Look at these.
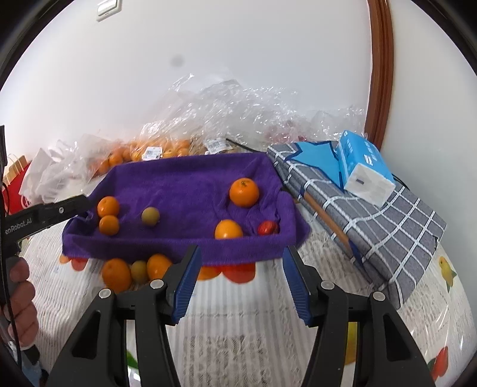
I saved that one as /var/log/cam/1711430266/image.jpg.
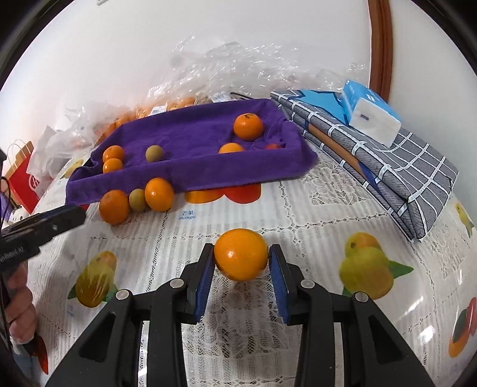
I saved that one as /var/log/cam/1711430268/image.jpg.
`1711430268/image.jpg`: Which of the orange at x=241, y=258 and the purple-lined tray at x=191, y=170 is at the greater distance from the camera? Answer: the purple-lined tray
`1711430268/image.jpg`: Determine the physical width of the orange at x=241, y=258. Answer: 3.3cm
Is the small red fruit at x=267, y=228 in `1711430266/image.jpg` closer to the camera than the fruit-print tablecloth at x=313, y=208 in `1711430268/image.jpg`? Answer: no
